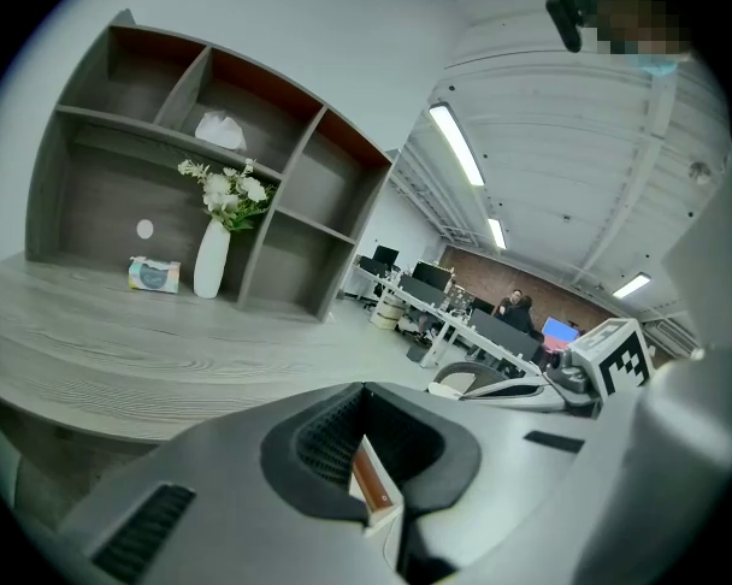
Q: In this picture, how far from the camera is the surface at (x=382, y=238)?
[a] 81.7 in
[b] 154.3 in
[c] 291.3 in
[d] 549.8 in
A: [b]
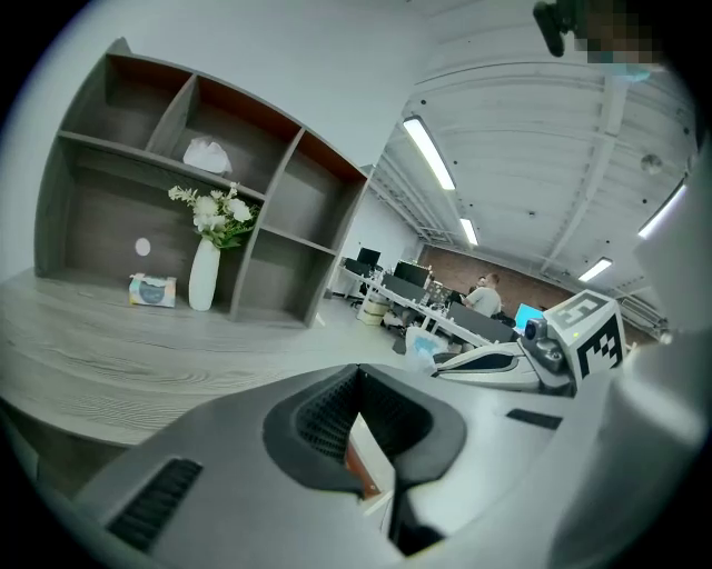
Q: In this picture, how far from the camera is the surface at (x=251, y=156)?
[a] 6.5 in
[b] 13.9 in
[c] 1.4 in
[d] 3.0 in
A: [b]
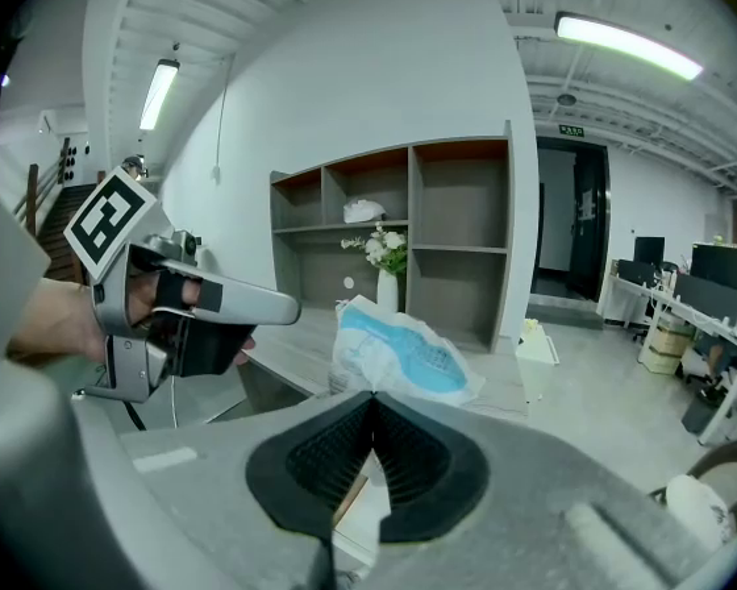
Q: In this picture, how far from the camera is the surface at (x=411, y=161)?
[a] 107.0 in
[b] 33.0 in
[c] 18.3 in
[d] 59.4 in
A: [c]
